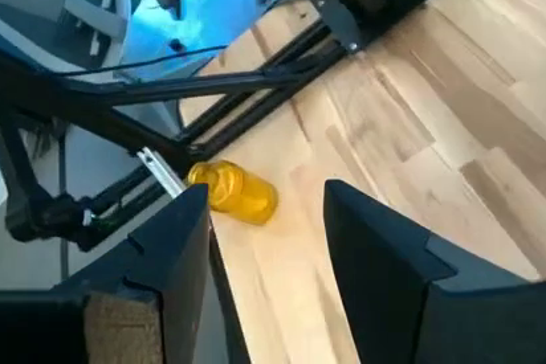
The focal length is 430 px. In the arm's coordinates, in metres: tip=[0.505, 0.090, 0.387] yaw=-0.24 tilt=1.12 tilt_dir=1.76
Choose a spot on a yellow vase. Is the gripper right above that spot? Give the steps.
Yellow vase: at (240, 196)
Going straight down, the gripper lands at: (542, 349)
Error right in the picture: about -0.243 m
Error up in the picture: about 0.180 m
Picture right, in the arm's axes = (cos(yaw), sin(yaw)) = (cos(-0.24), sin(-0.24)) = (0.971, -0.238)
Picture up, in the arm's axes = (-sin(yaw), cos(yaw)) = (0.238, 0.971)
Move = error right * picture right + error up * picture up = -0.243 * (0.971, -0.238) + 0.180 * (0.238, 0.971) = (-0.193, 0.233) m
Target = tip + move = (0.505, 0.090) + (-0.193, 0.233) = (0.312, 0.323) m
Distance to move = sqrt((-0.193)^2 + 0.233^2) = 0.303 m
Lined up (within 0.02 m)? 0.303 >= 0.02, so no
